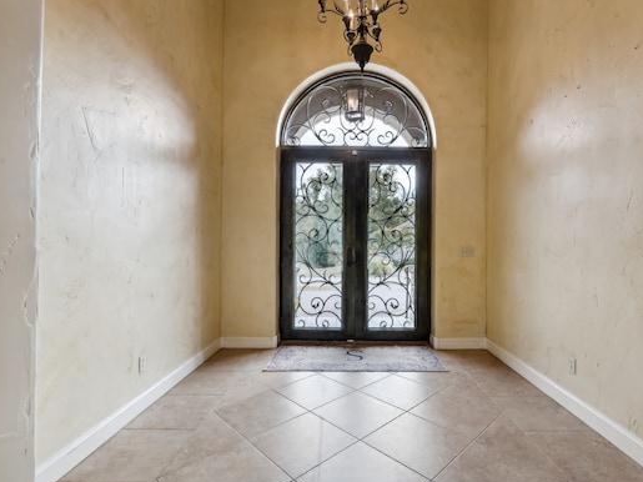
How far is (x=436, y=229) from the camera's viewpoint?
3.59m

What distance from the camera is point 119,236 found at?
219 centimetres

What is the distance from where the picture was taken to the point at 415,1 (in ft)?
11.8

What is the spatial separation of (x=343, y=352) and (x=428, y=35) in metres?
3.62

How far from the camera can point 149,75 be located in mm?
2481

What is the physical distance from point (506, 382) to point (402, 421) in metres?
1.15

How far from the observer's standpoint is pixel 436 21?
11.8 feet

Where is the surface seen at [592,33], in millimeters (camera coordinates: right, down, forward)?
(1777, -1359, 2023)

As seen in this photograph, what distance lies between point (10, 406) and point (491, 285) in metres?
3.70

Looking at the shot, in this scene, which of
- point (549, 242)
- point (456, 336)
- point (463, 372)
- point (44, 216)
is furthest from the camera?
point (456, 336)

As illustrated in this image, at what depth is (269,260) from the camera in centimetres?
373

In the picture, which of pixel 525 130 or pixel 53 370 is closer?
pixel 53 370

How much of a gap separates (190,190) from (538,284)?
3.14 m

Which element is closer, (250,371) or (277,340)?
(250,371)

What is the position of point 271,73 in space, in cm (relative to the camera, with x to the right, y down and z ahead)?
(-54, -188, 376)

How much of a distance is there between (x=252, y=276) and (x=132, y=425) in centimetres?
178

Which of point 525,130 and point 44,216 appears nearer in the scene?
point 44,216

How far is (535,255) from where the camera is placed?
2.64 meters

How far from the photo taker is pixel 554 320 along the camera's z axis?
2.38 meters

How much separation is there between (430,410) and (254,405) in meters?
1.27

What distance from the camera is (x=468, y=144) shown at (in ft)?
11.7

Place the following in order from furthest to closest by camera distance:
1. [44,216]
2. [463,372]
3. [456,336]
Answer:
[456,336], [463,372], [44,216]

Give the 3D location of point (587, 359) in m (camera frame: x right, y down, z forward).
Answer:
(1.77, 0.79, 2.03)
